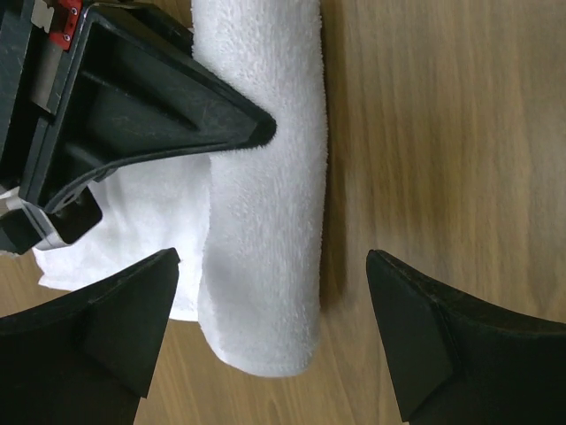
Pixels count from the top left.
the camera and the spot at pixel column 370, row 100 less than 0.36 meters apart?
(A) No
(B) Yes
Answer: B
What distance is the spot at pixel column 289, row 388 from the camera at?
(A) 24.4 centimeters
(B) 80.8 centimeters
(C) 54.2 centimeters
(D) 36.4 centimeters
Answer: A
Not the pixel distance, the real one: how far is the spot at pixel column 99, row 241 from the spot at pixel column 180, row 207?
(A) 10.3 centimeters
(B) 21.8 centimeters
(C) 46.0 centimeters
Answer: A
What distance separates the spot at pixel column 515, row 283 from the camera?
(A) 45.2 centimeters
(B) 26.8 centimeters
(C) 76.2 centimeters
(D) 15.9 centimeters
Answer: D
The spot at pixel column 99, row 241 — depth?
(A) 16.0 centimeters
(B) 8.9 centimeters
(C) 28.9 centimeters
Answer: C
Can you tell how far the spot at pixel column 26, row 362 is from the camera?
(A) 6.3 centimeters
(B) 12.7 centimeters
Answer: A
